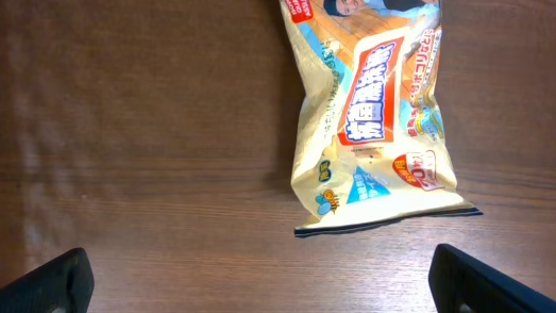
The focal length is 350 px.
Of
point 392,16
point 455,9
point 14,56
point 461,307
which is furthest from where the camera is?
point 455,9

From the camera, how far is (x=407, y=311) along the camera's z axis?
33.8 cm

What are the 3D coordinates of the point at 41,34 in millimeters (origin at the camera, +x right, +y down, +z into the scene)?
(-175, -90, 244)

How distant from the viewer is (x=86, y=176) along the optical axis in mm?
274

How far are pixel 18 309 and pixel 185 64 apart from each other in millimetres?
219

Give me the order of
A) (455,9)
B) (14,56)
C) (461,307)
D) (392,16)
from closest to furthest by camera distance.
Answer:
(461,307) < (392,16) < (14,56) < (455,9)

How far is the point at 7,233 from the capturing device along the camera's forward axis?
279 millimetres

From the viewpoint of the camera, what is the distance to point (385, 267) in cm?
32.3

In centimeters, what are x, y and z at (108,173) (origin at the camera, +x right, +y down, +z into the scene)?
(-13.7, 1.3, 27.5)

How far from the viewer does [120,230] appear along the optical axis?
0.29m

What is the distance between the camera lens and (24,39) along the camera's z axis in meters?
0.24

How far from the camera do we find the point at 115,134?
26.8 centimetres

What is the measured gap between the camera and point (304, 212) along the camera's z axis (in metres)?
0.30

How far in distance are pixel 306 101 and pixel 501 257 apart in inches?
9.64

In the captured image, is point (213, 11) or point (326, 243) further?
point (326, 243)

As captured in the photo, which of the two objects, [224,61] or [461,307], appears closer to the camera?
[461,307]

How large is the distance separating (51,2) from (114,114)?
91mm

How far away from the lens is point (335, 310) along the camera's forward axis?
0.33 metres

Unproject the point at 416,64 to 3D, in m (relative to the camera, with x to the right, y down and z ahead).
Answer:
(0.098, -0.066, 0.247)

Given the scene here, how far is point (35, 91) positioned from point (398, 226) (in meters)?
0.32

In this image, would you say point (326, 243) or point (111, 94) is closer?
point (111, 94)

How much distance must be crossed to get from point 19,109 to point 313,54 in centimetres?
22.6

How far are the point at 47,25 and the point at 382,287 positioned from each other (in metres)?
0.36
